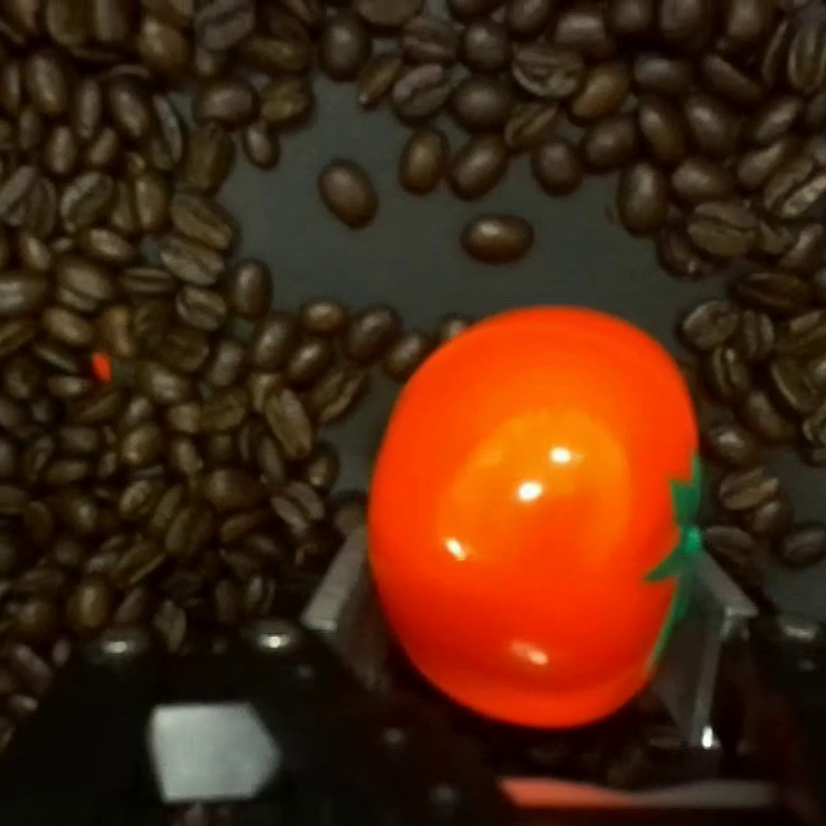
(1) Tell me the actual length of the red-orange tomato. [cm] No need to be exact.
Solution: 6 cm
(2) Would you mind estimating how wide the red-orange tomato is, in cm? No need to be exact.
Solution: 4 cm
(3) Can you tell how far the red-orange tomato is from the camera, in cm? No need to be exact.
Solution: 13 cm
